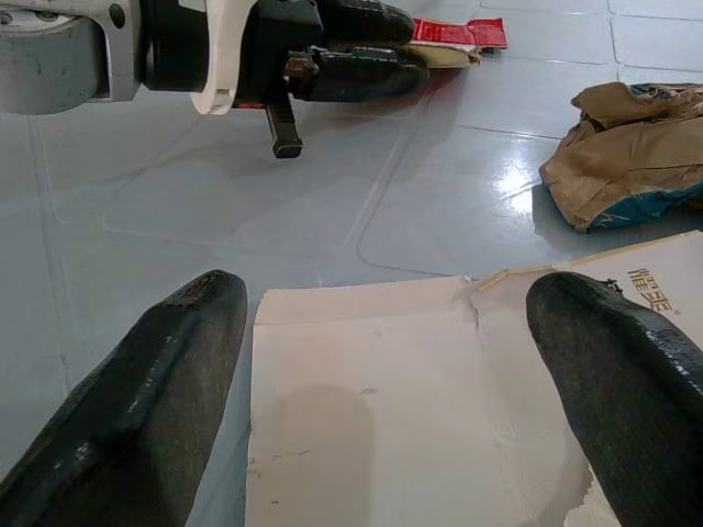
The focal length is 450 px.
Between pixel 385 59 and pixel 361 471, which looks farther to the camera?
pixel 385 59

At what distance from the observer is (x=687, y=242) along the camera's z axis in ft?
0.457

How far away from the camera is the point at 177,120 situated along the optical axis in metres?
0.230

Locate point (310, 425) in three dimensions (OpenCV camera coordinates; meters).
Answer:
(-0.011, 0.045, 0.120)

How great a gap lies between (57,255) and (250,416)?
0.103m

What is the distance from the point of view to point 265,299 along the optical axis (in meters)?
0.150

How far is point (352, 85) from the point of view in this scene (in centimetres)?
21.2

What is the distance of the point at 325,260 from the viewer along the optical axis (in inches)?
6.52

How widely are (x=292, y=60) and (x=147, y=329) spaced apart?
162 mm

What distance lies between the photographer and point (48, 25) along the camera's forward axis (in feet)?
0.485

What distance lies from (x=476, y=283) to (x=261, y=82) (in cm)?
13.1

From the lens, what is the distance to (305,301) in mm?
150

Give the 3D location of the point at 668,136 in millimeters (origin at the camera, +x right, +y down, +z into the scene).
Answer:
(127, -49, 178)

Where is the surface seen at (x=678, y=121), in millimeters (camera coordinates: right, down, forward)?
(133, -56, 180)

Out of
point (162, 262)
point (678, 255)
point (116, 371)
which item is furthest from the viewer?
point (162, 262)

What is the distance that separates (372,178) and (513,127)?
0.089 metres

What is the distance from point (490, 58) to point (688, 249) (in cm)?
20.2

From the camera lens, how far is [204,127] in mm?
226

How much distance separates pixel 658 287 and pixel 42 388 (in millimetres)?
183

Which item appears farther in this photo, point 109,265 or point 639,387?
point 109,265

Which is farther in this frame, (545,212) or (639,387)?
(545,212)

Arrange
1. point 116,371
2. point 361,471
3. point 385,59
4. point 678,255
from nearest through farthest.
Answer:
point 116,371 < point 361,471 < point 678,255 < point 385,59

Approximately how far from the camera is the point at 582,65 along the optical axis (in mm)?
288
